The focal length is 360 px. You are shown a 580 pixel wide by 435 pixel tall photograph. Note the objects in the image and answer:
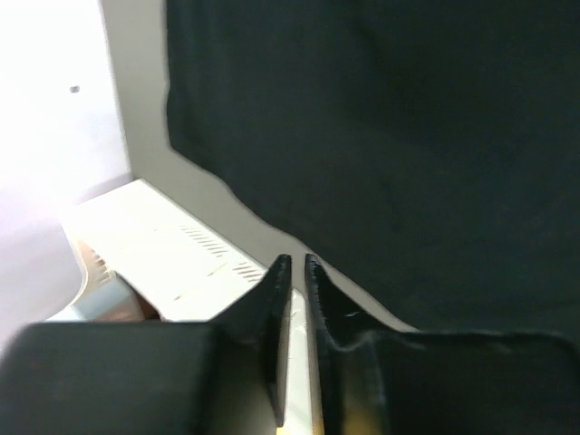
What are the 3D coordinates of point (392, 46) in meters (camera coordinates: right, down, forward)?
(0.046, -0.080, 0.163)

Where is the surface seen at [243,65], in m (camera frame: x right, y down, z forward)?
(-0.033, -0.097, 0.225)

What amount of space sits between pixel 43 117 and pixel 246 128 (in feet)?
0.660

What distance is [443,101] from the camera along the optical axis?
161mm

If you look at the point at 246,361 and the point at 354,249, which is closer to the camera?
the point at 246,361

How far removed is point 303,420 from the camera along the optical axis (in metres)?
0.231

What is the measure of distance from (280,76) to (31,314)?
40.6 centimetres

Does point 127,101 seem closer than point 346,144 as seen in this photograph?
No

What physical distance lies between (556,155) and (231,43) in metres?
0.188

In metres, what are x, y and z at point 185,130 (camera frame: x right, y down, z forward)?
(-0.091, -0.073, 0.295)

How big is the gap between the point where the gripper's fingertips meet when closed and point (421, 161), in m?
0.087

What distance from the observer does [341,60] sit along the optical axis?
18.2 cm

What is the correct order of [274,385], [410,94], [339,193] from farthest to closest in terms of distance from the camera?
[339,193], [410,94], [274,385]

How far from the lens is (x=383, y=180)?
201 millimetres

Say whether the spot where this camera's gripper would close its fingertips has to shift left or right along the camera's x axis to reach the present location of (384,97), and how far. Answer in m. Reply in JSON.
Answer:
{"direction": "right", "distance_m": 0.044}

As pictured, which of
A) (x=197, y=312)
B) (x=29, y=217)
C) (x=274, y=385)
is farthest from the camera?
(x=29, y=217)

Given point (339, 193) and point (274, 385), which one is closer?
point (274, 385)

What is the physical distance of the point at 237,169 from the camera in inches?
10.95

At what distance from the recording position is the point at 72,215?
0.347 metres

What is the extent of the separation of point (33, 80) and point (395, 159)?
30.1cm

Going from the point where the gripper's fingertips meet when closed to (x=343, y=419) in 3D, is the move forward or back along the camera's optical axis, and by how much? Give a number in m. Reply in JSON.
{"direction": "back", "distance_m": 0.095}

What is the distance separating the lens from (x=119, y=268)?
0.304m

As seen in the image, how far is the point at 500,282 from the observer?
18.5 cm

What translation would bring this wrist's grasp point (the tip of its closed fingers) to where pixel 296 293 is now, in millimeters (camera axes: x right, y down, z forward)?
(1, 46, 156)

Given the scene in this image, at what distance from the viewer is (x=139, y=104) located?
32.9 centimetres

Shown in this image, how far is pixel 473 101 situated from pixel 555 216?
62 millimetres

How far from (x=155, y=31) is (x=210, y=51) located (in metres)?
0.064
